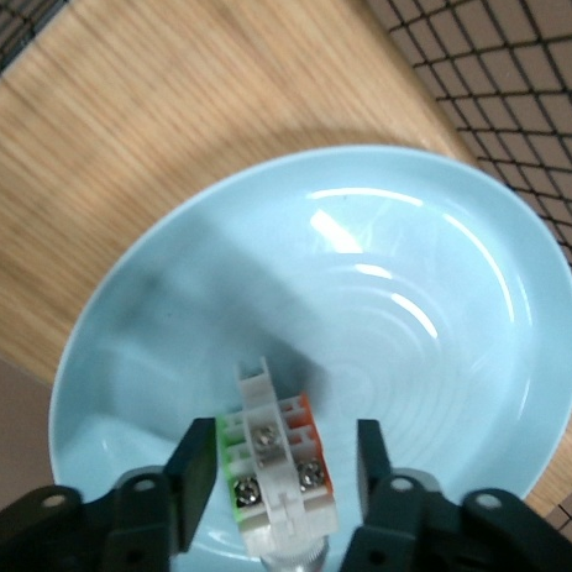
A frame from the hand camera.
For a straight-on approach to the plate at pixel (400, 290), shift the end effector forty millimetres to the right and fifty-eight millimetres up.
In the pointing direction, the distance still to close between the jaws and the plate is nine millimetres.
